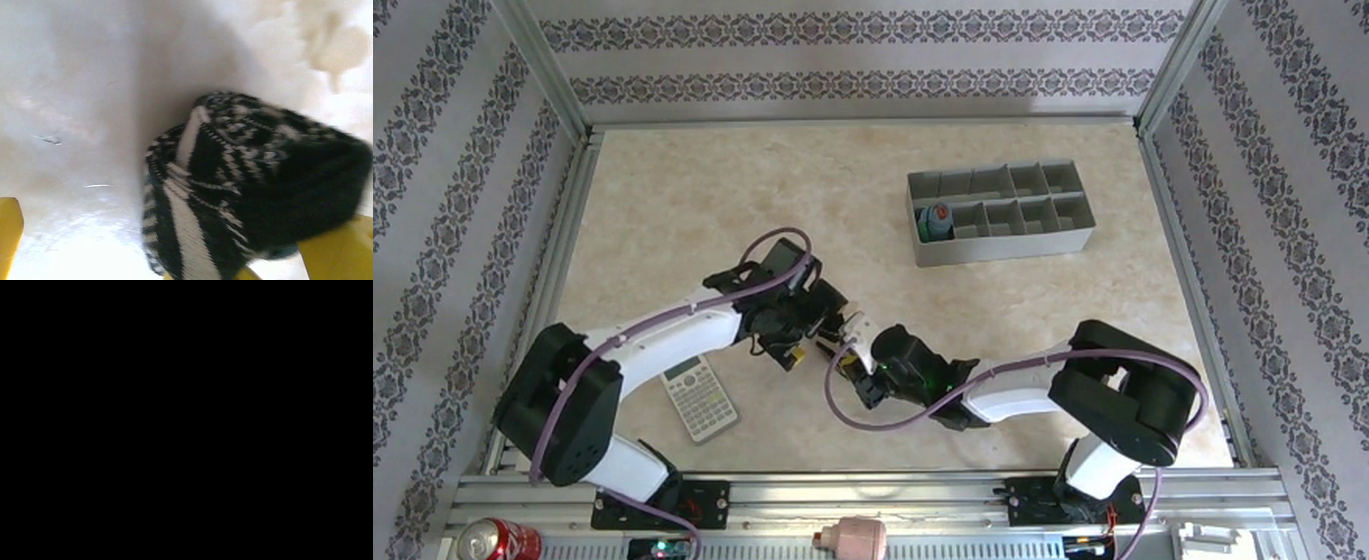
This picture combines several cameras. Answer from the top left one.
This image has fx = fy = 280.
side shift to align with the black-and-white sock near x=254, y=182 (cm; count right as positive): 2.5
